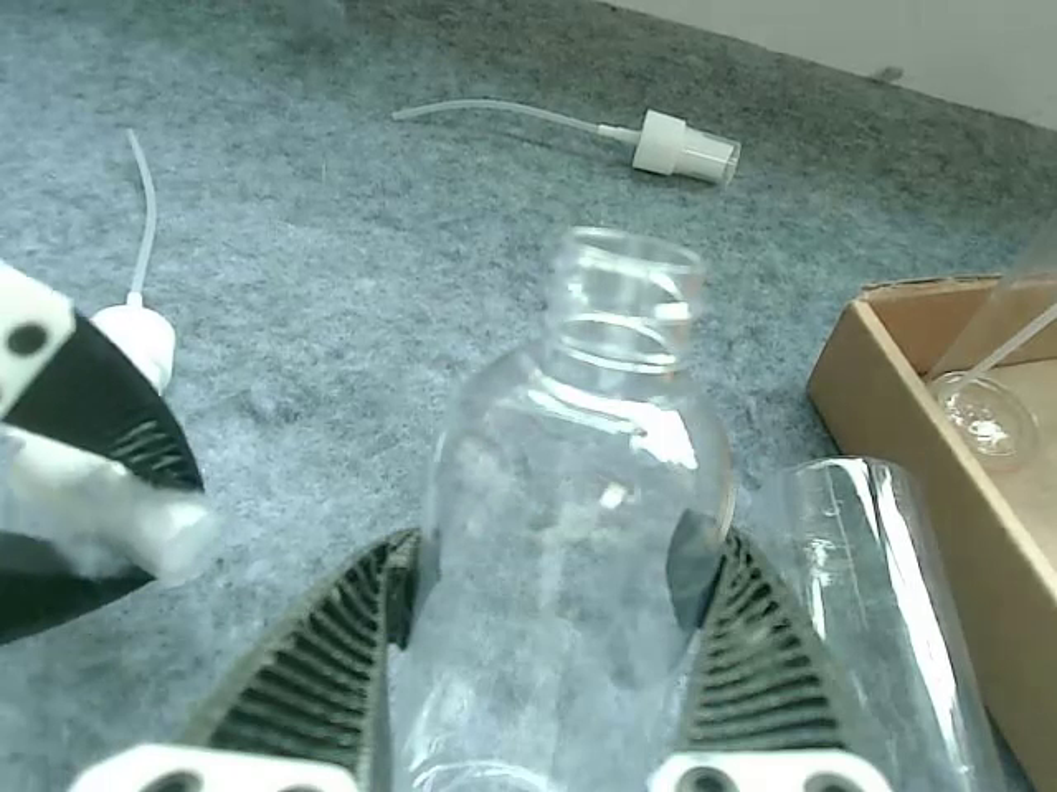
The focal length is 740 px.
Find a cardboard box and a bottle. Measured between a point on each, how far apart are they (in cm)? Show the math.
Cardboard box: pixel (993, 518), depth: about 17.6 cm
Bottle: pixel (582, 494), depth: about 11.2 cm
Difference in the image plane: about 10.1 cm
Depth difference = 17.6 - 11.2 = 6.4 cm
Total distance = sqrt(difference in the image plane^2 + depth difference^2) = sqrt(10.1^2 + 6.4^2) = 12.0 cm
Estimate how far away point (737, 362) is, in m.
0.255
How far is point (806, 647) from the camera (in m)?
0.097
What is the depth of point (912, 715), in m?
0.155
